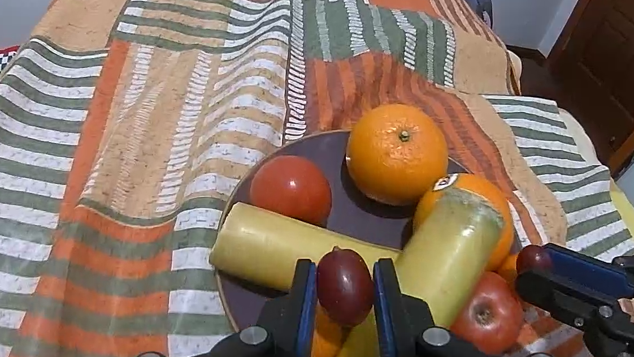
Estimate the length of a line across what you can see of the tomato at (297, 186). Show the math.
Actual size ≈ 4.4 cm
Opposite edges: (255, 174), (332, 197)
Apparent size = √((332 − 255)² + (197 − 174)²) = 80 px
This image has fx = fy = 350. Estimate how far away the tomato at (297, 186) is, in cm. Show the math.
Distance from the camera = focal length × actual size / apparent size = 350 × 4.4 / 80 = 19.3 cm
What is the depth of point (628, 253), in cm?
25.9
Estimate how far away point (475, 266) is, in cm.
13.9
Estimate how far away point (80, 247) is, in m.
0.154
